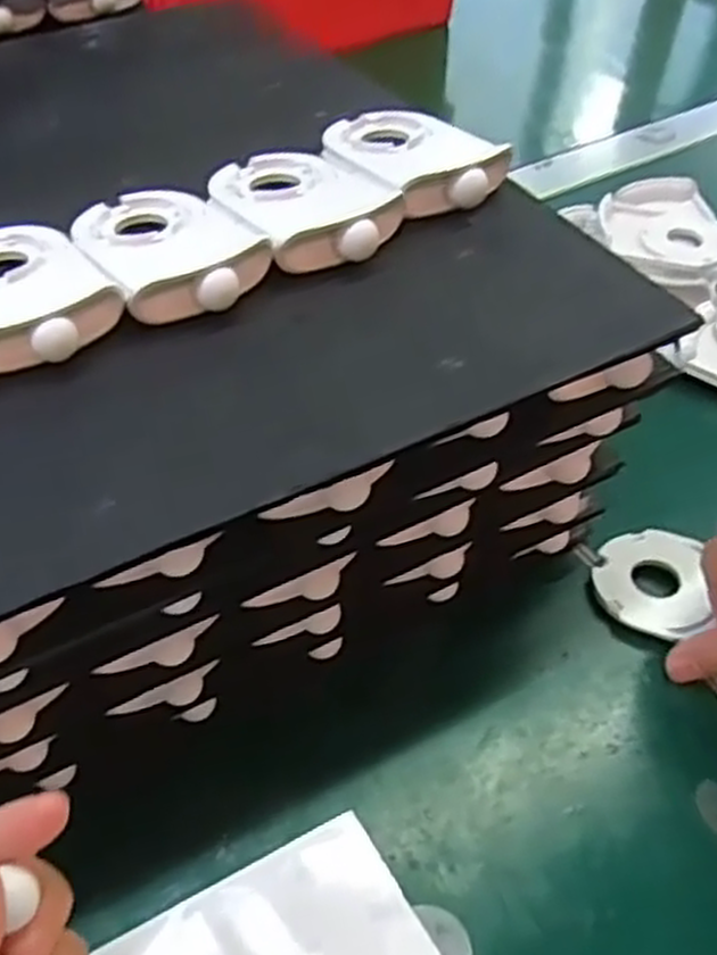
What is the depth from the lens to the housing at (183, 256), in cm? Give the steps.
Edge pixels: (76, 246), (270, 246)
Physical size parallel to the image plane ≈ 7.4 cm
Size in pixels = 270 - 76 = 194 px
Focal length ≈ 900 px
Distance from the camera = focal length · physical size / size in pixels = 900 · 7.4 / 194 = 34.3 cm
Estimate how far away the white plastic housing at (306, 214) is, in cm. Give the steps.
Edge pixels: (211, 176), (382, 245)
Physical size parallel to the image plane ≈ 7.4 cm
Size in pixels = √((382 - 211)² + (245 - 176)²) = 184 px
Distance from the camera = focal length · physical size / size in pixels = 900 · 7.4 / 184 = 36.2 cm
